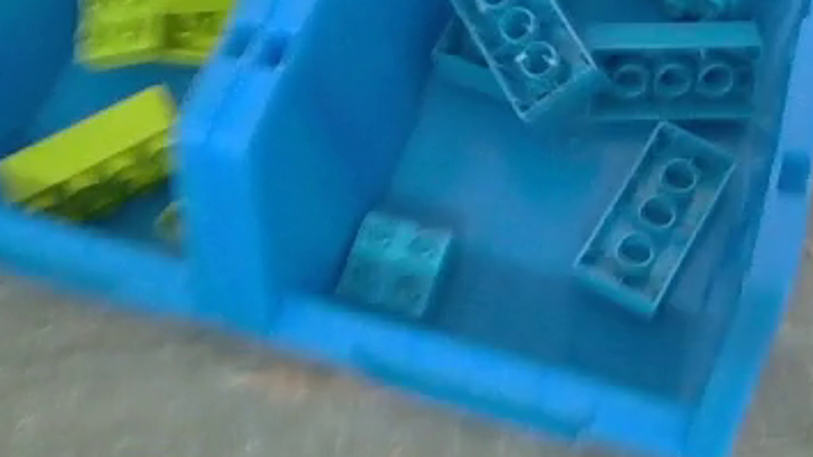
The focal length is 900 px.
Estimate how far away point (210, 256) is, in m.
0.259
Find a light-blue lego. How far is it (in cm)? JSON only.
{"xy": [671, 70], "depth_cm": 33.6}
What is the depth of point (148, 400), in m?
0.322
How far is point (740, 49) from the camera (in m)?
0.329
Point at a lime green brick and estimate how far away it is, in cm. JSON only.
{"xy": [109, 157], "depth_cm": 32.2}
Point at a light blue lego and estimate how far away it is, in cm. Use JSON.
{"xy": [639, 246], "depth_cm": 31.3}
